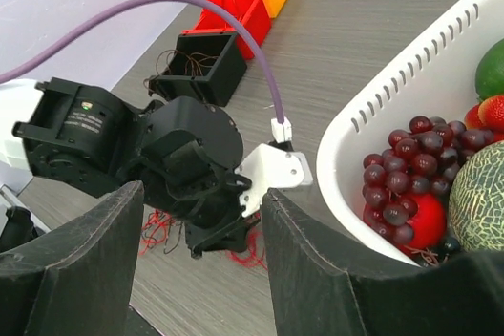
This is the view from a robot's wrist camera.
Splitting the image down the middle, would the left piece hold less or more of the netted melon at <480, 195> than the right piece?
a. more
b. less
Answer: b
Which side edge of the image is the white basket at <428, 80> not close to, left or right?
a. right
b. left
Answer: b
